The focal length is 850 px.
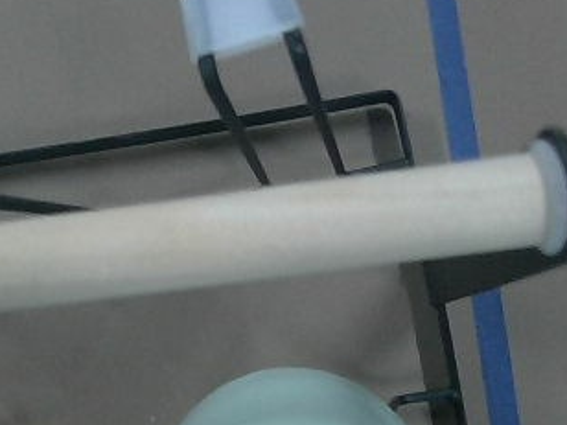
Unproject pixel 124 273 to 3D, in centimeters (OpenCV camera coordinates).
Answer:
(-2.4, 0.9, 12.9)

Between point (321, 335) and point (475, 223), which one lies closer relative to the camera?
point (475, 223)

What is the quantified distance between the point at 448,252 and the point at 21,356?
215 millimetres

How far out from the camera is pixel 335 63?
31.8 centimetres

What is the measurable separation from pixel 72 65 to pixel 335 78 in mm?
98

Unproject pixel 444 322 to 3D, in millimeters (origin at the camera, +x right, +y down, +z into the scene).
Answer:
(55, 38, 297)

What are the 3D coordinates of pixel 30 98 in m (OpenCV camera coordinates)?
(-0.095, -0.043, 0.319)

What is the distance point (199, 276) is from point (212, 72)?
4.5 cm

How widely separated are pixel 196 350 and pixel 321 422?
144mm

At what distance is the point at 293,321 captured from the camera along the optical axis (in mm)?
302

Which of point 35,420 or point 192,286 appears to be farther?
point 35,420

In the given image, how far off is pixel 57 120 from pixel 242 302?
0.319 feet

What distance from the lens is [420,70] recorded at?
31.6cm

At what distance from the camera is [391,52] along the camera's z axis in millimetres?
317

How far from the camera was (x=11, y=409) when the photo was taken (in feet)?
0.984

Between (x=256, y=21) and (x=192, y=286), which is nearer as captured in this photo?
(x=192, y=286)

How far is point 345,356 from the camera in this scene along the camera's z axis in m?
0.299

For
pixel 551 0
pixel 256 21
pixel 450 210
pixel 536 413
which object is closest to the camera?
pixel 450 210

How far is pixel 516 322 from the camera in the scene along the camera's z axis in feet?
0.985

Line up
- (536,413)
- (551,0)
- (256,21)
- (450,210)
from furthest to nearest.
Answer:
(551,0) → (536,413) → (256,21) → (450,210)

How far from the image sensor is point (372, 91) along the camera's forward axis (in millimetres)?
315

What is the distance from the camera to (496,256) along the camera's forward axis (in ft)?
0.541

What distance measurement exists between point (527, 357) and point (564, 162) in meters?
0.186
